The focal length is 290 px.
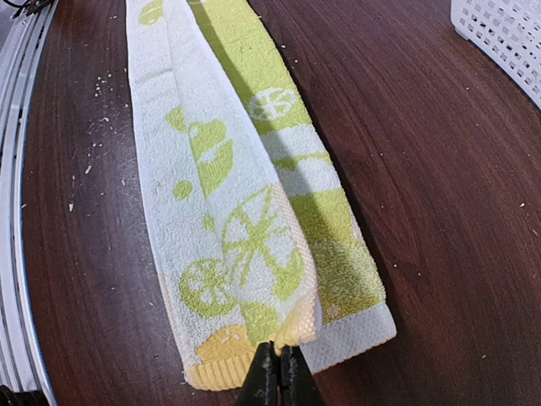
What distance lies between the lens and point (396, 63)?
20.4cm

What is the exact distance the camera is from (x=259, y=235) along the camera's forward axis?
136 millimetres

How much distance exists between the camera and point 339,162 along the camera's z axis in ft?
0.589

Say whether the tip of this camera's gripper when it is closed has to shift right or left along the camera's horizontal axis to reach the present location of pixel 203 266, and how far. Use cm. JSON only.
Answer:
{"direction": "left", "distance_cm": 4.1}

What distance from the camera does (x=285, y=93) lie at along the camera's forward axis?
186mm

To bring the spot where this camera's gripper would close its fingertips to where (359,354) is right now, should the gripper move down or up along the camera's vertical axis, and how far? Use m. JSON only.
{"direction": "down", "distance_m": 0.033}

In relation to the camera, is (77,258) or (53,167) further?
(53,167)

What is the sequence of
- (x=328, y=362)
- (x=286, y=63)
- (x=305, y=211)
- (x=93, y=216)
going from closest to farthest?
(x=328, y=362), (x=305, y=211), (x=93, y=216), (x=286, y=63)

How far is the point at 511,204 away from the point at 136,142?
0.280 metres

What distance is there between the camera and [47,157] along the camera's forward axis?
0.204 metres

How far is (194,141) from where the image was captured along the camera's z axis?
169mm

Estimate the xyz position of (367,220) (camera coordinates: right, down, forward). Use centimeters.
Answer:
(5.6, 1.1, 16.6)

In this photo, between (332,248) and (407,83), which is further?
(407,83)

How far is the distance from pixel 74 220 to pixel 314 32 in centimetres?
25.1

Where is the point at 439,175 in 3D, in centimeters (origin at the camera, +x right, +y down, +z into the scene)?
(11.2, -1.7, 17.1)

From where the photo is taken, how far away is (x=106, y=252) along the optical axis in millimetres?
172

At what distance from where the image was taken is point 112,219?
17.9cm

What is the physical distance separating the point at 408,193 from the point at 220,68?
151 millimetres

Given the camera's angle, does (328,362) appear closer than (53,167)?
Yes

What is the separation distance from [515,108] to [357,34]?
0.525ft

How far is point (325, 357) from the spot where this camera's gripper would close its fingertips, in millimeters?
49

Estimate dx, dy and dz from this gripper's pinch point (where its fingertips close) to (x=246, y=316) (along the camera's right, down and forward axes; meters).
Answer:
(-0.016, 0.002, 0.041)

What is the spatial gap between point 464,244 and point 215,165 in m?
0.163

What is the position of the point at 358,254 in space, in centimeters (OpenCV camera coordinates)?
(4.5, 2.8, 14.7)

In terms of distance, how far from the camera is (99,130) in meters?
0.205

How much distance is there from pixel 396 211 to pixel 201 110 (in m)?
0.139

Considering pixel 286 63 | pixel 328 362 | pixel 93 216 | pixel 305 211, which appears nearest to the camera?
pixel 328 362
